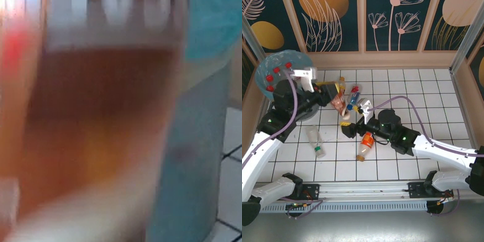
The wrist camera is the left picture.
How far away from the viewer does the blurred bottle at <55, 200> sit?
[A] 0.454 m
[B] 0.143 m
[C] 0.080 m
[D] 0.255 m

[C]

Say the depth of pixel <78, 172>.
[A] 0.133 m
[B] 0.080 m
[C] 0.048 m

[B]

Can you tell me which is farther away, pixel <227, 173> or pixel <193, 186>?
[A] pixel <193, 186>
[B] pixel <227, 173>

[B]

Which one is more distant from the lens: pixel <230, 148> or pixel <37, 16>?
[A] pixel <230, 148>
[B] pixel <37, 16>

[A]

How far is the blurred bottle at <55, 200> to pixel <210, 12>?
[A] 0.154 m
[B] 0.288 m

[B]

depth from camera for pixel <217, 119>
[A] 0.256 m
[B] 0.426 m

[B]

